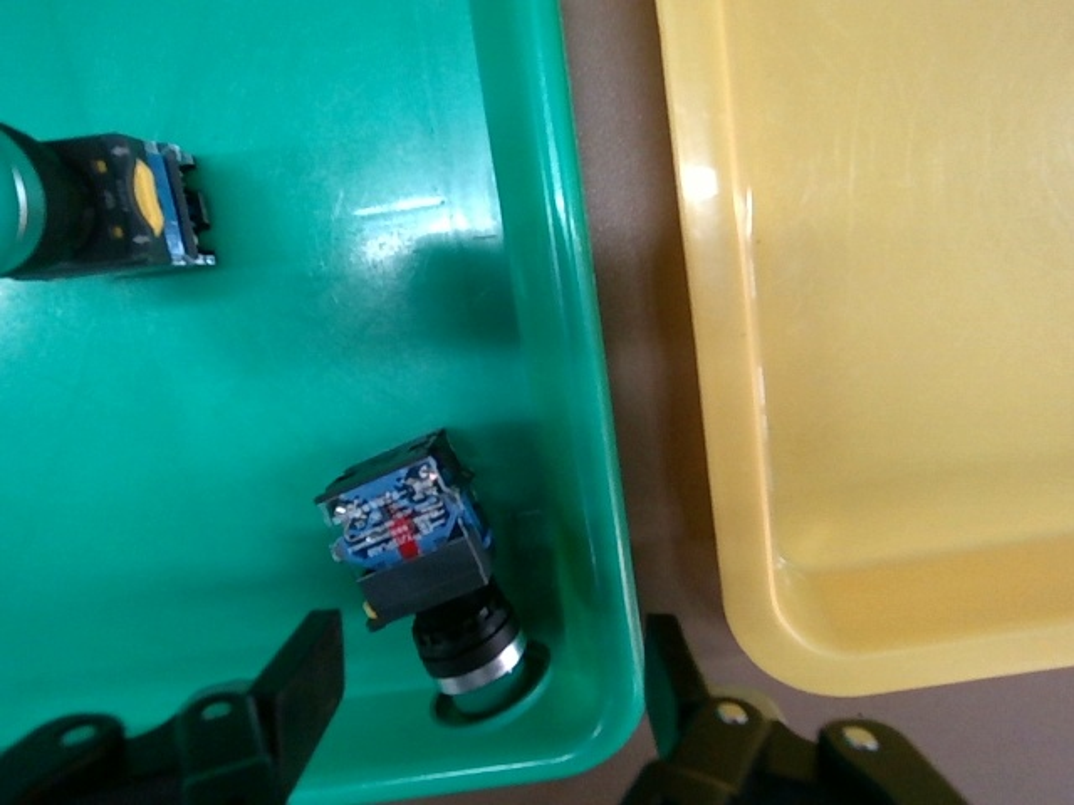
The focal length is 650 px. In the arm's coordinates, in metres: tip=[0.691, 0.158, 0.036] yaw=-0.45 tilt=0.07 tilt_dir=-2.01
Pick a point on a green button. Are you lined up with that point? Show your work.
Green button: at (12, 242)
Spot straight below the gripper: (502, 604)
Error right in the picture ≈ -0.089 m
Error up in the picture ≈ 0.098 m
Picture right, in the arm's axes = (cos(yaw), sin(yaw)) = (cos(-0.45), sin(-0.45)) = (0.900, -0.435)
Picture up, in the arm's axes = (-sin(yaw), cos(yaw)) = (0.435, 0.900)
Move = error right * picture right + error up * picture up = -0.089 * (0.900, -0.435) + 0.098 * (0.435, 0.900) = (-0.037, 0.127) m
Goal = tip + move = (0.691, 0.158) + (-0.037, 0.127) = (0.654, 0.285) m
Distance to move = sqrt((-0.037)^2 + 0.127^2) = 0.132 m
Lined up (within 0.02 m)? 0.132 >= 0.02, so no
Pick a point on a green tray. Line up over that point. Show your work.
Green tray: at (400, 292)
Spot straight below the gripper: (502, 604)
Error right in the picture ≈ -0.027 m
Error up in the picture ≈ 0.087 m
Picture right, in the arm's axes = (cos(yaw), sin(yaw)) = (cos(-0.45), sin(-0.45)) = (0.900, -0.435)
Picture up, in the arm's axes = (-sin(yaw), cos(yaw)) = (0.435, 0.900)
Move = error right * picture right + error up * picture up = -0.027 * (0.900, -0.435) + 0.087 * (0.435, 0.900) = (0.014, 0.090) m
Goal = tip + move = (0.691, 0.158) + (0.014, 0.090) = (0.705, 0.248) m
Distance to move = sqrt(0.014^2 + 0.090^2) = 0.091 m
Lined up before moving (within 0.02 m)? 0.091 >= 0.02, so no
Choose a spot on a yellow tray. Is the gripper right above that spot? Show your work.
Yellow tray: at (875, 151)
Spot straight below the gripper: (502, 604)
Error right in the picture ≈ 0.104 m
Error up in the picture ≈ 0.123 m
Picture right, in the arm's axes = (cos(yaw), sin(yaw)) = (cos(-0.45), sin(-0.45)) = (0.900, -0.435)
Picture up, in the arm's axes = (-sin(yaw), cos(yaw)) = (0.435, 0.900)
Move = error right * picture right + error up * picture up = 0.104 * (0.900, -0.435) + 0.123 * (0.435, 0.900) = (0.147, 0.065) m
Goal = tip + move = (0.691, 0.158) + (0.147, 0.065) = (0.838, 0.223) m
Distance to move = sqrt(0.147^2 + 0.065^2) = 0.161 m
Lined up (within 0.02 m)? 0.161 >= 0.02, so no
